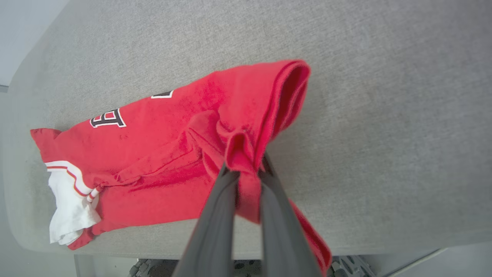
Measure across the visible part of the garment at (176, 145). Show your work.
Physical span ≈ 13.4 cm
Endpoints: (169, 91), (187, 218)
Apparent span = √((187 − 169)² + (218 − 91)²) = 128 px
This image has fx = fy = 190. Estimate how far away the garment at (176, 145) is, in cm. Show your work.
Depth = focal length × physical span ÷ apparent span = 190 × 13.4 ÷ 128 = 19.9 cm
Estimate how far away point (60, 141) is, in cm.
26.9
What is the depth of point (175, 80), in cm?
19.8
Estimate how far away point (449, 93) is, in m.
0.118
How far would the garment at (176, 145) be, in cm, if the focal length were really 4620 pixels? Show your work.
Depth = focal length × physical span ÷ apparent span = 4620 × 13.4 ÷ 128 = 483.7 cm
